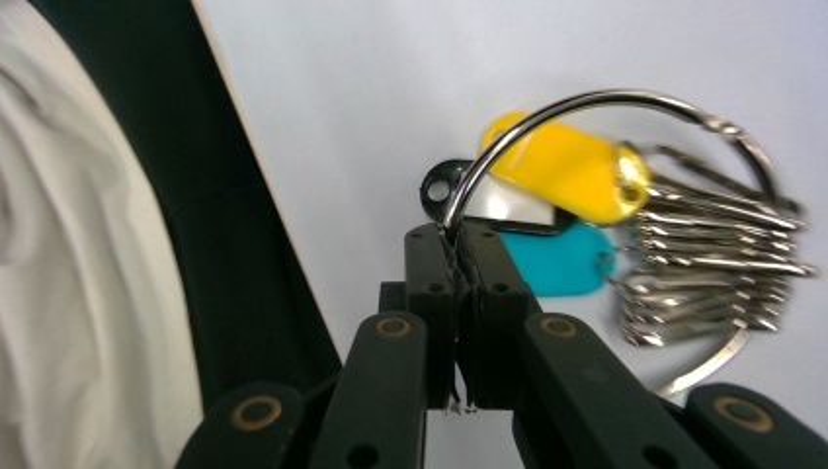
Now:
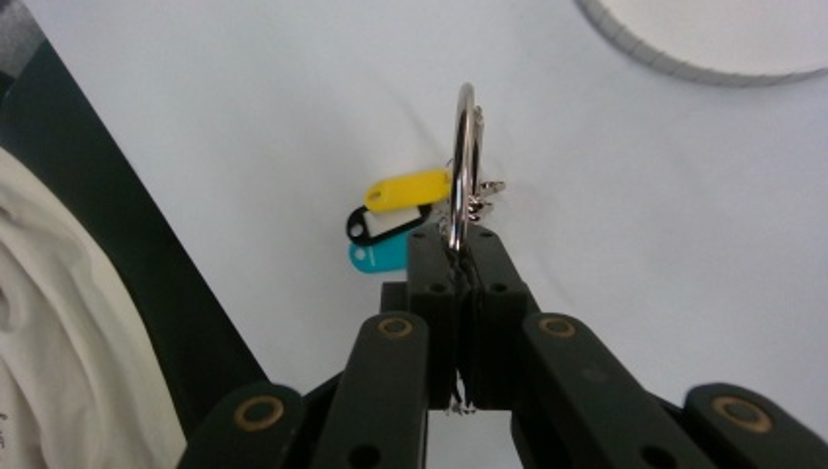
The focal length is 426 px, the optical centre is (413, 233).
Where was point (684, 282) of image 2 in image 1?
out of view
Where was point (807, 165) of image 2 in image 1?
out of view
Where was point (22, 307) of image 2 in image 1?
[30, 233]
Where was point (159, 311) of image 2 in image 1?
[205, 273]
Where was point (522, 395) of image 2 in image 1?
on the gripper
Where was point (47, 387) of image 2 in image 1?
[43, 348]
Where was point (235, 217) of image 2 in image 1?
[367, 160]
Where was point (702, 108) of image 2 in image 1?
out of view
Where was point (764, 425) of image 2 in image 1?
on the gripper
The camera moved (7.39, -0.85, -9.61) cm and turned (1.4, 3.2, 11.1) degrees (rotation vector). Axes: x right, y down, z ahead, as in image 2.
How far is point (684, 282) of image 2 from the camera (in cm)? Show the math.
Same point in image 1: out of view, so can't triangulate
Estimated depth ≈ 20.0 cm
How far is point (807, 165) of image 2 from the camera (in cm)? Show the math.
Same point in image 1: out of view, so can't triangulate
Estimated depth ≈ 18.6 cm
